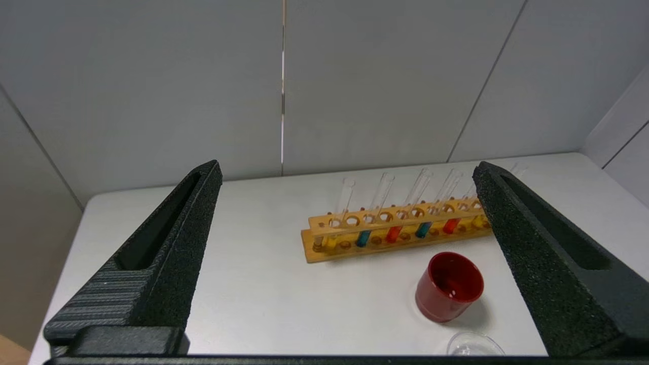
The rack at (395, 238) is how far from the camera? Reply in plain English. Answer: It's roughly 23.2 inches from the lens.
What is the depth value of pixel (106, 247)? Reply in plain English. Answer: I'd say 21.8 inches.
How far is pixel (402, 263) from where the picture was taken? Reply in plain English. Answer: The camera is 22.6 inches from pixel (402, 263).
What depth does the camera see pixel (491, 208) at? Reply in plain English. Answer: Somewhere near 4.5 inches.
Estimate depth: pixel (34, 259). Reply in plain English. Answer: Close to 29.1 inches.
